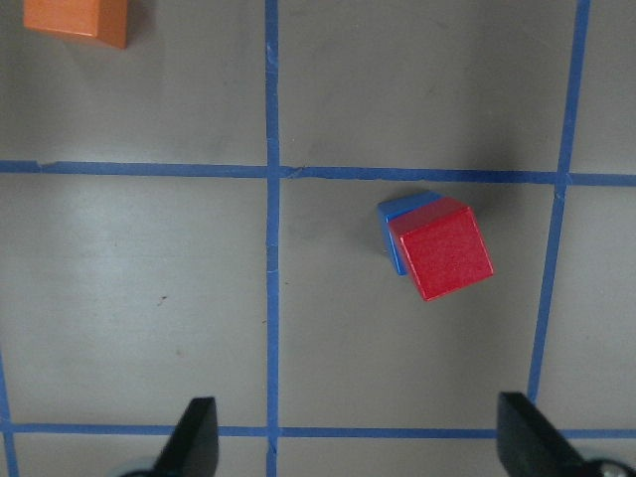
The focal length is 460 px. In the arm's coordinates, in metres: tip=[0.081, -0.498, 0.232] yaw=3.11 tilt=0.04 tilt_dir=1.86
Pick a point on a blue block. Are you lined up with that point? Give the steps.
Blue block: at (398, 211)
Going straight down, the gripper lands at: (330, 264)
Gap right in the picture ≈ 0.048 m
Gap up in the picture ≈ 0.050 m
Picture right, in the arm's axes = (cos(yaw), sin(yaw)) = (cos(3.11), sin(3.11)) = (-1.000, 0.032)
Picture up, in the arm's axes = (-sin(yaw), cos(yaw)) = (-0.032, -1.000)
Move = gap right × picture right + gap up × picture up = 0.048 × (-1.000, 0.032) + 0.050 × (-0.032, -1.000) = (-0.050, -0.048) m
Target = tip + move = (0.081, -0.498) + (-0.050, -0.048) = (0.031, -0.546) m
Length of the move = √((-0.050)² + (-0.048)²) = 0.069 m
Lined up (within 0.02 m)? 0.069 ≥ 0.02, so no
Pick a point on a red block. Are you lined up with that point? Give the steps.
Red block: at (445, 248)
Going straight down, the gripper lands at: (330, 264)
Gap right in the picture ≈ 0.070 m
Gap up in the picture ≈ 0.029 m
Picture right, in the arm's axes = (cos(yaw), sin(yaw)) = (cos(3.11), sin(3.11)) = (-1.000, 0.032)
Picture up, in the arm's axes = (-sin(yaw), cos(yaw)) = (-0.032, -1.000)
Move = gap right × picture right + gap up × picture up = 0.070 × (-1.000, 0.032) + 0.029 × (-0.032, -1.000) = (-0.071, -0.027) m
Target = tip + move = (0.081, -0.498) + (-0.071, -0.027) = (0.010, -0.525) m
Length of the move = √((-0.071)² + (-0.027)²) = 0.076 m
Lined up (within 0.02 m)? 0.076 ≥ 0.02, so no
